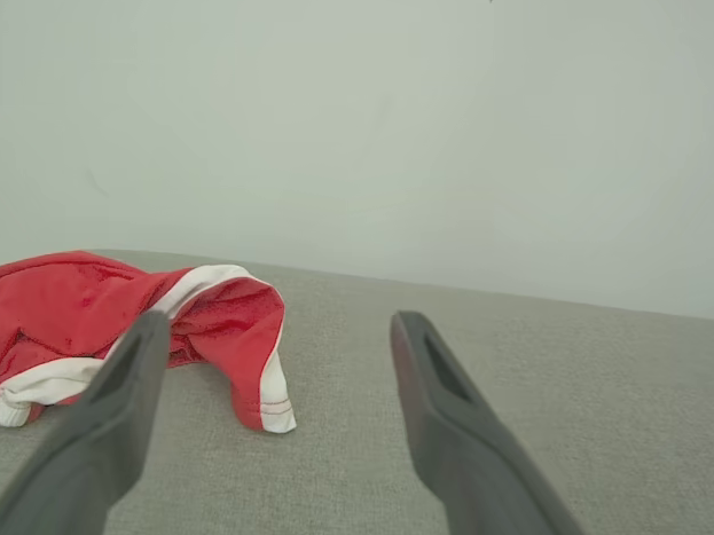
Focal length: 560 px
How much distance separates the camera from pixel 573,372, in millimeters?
384

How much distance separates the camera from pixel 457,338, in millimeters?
404

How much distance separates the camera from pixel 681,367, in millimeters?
417

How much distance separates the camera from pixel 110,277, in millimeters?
317

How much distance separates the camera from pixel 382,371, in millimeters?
351

